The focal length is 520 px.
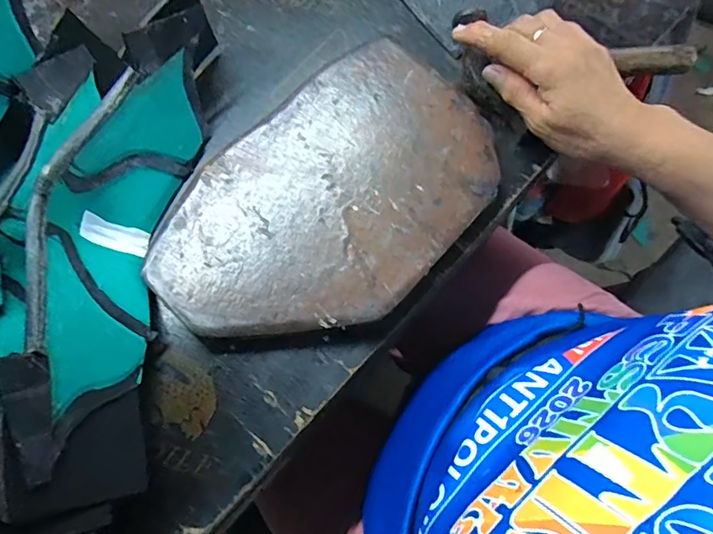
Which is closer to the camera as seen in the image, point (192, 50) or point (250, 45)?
point (192, 50)

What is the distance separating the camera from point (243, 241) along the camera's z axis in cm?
37.0

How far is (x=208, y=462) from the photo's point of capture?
0.342m

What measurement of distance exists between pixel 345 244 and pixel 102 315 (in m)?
0.165

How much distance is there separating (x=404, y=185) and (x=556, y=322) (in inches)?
6.28

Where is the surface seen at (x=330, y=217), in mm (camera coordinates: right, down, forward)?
(-19, -36, 376)

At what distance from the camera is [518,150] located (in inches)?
16.42

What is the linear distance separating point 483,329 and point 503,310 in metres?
0.025

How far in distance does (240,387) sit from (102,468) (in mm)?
99

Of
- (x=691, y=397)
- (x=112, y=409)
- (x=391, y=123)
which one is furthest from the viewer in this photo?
(x=391, y=123)

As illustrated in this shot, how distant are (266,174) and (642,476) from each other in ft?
0.980

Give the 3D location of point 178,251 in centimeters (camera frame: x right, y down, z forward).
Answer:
(-12.6, -1.1, 36.6)

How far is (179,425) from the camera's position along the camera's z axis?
35.0cm

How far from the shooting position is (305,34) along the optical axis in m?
0.453

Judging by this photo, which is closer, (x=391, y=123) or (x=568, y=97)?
(x=568, y=97)

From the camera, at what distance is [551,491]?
8.46 inches

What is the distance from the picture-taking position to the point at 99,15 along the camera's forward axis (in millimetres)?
458

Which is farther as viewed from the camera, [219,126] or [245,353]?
[219,126]

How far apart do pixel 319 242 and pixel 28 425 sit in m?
0.203

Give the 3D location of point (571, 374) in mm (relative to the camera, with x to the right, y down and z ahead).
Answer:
(117, 59, 283)

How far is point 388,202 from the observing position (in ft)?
1.245

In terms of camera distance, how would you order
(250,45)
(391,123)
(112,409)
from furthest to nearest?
(250,45) > (391,123) > (112,409)

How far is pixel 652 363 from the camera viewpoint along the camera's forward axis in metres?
0.241
